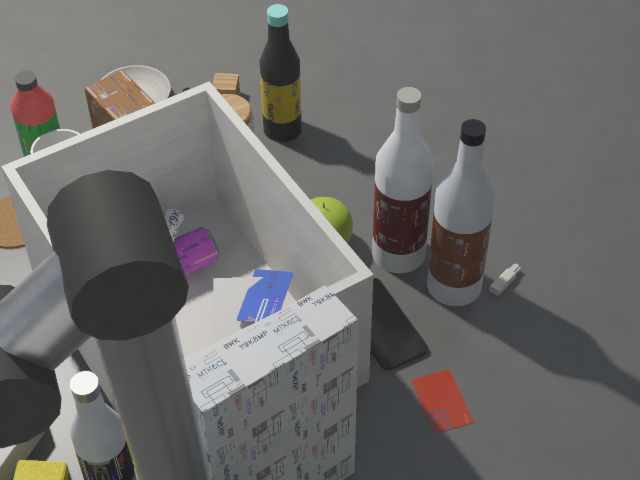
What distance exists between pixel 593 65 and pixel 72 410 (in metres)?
1.016

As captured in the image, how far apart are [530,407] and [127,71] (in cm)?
86.1

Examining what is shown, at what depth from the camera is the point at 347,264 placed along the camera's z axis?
1.416 meters

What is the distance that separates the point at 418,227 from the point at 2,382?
2.932ft

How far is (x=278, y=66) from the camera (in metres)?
1.742

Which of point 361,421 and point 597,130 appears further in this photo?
point 597,130

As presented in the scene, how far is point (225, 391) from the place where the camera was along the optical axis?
117.9 centimetres

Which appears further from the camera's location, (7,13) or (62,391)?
(7,13)

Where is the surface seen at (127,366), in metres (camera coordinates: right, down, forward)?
(-0.140, 0.092, 0.870)

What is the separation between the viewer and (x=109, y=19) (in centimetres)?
205.3

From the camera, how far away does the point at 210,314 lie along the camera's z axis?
162.9 cm

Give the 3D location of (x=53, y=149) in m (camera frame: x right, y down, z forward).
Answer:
(-0.342, -0.116, 1.533)

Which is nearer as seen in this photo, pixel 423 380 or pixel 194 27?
pixel 423 380

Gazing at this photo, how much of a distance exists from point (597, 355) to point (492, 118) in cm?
46.7

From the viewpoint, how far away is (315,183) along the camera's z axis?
1794 mm

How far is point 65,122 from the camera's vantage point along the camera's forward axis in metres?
1.885

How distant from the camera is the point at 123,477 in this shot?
54.94 inches

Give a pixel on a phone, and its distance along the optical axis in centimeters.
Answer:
[392,331], 160.1 centimeters
